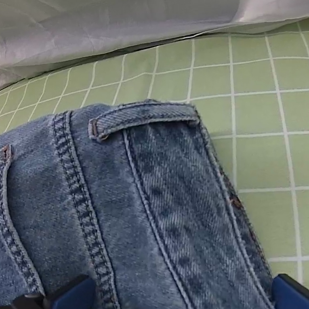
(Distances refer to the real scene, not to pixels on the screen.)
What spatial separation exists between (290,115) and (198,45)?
13.7 centimetres

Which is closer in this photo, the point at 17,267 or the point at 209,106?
the point at 17,267

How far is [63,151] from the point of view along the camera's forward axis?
14.7cm

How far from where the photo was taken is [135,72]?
30.7cm

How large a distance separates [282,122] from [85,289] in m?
0.18

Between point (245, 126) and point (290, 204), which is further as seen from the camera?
point (245, 126)

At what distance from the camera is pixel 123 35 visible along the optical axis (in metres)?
0.32

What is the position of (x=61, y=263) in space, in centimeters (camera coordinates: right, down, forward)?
(-4.3, 4.8, 12.5)

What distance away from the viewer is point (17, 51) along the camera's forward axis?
1.137 feet

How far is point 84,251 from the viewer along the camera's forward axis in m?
0.13

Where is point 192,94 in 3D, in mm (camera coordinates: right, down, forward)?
(32, -53, 258)

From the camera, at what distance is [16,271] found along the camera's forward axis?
124 millimetres

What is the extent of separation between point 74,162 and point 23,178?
29mm

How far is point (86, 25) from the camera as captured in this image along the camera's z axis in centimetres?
31.3

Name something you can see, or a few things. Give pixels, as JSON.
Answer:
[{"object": "jeans", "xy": [98, 207]}]

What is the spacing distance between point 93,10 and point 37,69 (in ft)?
0.40

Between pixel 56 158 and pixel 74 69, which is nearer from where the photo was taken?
pixel 56 158

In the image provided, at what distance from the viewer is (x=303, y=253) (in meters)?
0.15
